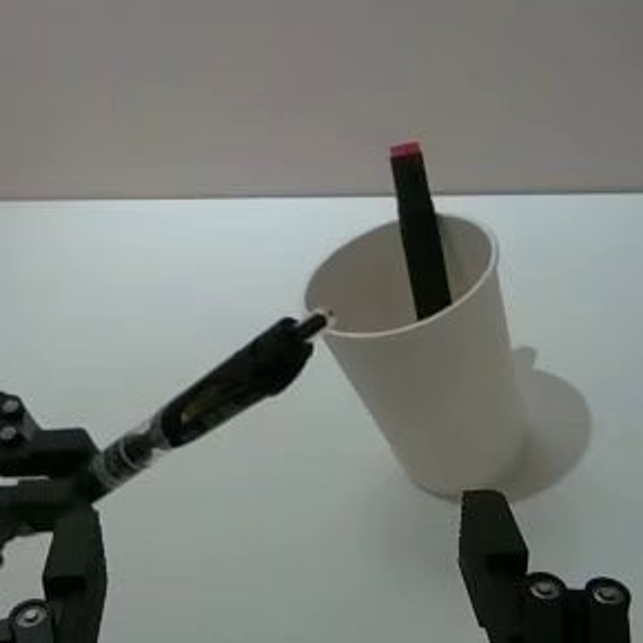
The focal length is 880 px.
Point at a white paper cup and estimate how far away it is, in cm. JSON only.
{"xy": [435, 380], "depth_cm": 35.7}
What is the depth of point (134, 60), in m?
0.71
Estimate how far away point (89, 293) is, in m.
0.68
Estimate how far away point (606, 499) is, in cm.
36.6
